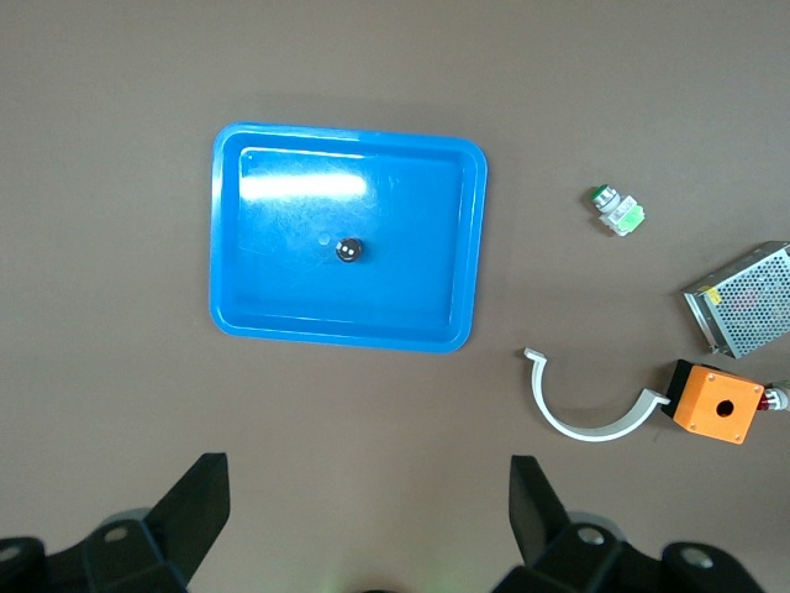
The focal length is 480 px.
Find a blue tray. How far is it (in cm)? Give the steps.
Location: (298, 190)
Edges: (211, 226), (478, 248)
Span in pixels = √((478 − 211)² + (248 − 226)²) = 268 px
Real span ≈ 33.4 cm
Distance from the camera = focal length × real span / span in pixels = 480 × 33.4 / 268 = 59.8 cm
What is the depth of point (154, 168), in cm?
60.7
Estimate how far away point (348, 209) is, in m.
0.610
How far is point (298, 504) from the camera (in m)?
0.677
